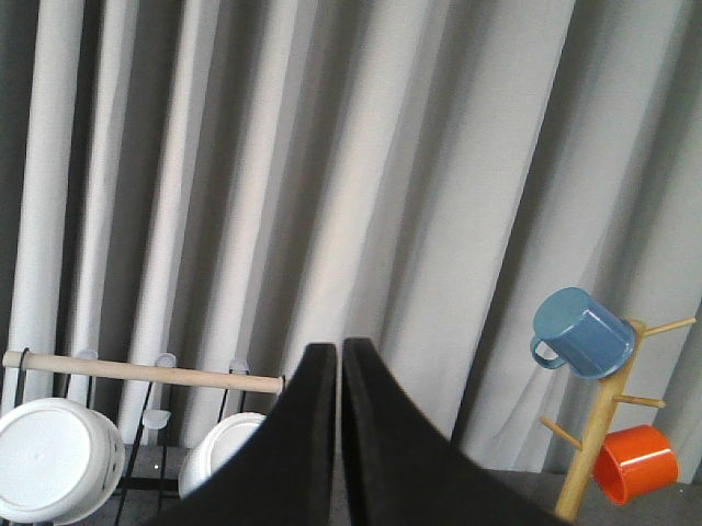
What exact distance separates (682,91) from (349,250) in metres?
0.463

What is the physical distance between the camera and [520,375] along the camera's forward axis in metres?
0.719

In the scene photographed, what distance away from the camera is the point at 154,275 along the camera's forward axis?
559 mm

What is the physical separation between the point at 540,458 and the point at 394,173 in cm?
45.4

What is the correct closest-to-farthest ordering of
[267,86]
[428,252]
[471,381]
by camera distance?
[267,86]
[428,252]
[471,381]

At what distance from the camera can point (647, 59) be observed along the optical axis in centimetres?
62.1

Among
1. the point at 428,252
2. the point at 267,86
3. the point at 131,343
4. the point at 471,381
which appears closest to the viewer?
the point at 267,86

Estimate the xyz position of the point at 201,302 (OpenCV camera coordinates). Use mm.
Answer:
(-172, 73, 616)

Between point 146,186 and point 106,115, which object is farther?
point 146,186

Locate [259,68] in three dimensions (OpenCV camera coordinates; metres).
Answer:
(-0.093, -0.172, 0.545)

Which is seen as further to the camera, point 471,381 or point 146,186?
point 471,381

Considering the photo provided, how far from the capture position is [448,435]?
2.332 ft

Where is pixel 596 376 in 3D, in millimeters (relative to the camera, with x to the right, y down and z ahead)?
(244, 138, 542)

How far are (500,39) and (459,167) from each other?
14.6cm

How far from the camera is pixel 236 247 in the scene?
585 millimetres

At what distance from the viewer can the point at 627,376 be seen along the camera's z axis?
1.904 feet

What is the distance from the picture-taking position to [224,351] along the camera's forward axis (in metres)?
0.614

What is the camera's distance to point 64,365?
1.500ft

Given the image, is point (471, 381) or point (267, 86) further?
point (471, 381)

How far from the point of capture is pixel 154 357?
0.579 metres

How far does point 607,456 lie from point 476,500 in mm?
640

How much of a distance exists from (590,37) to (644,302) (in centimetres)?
35.7

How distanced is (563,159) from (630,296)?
227mm
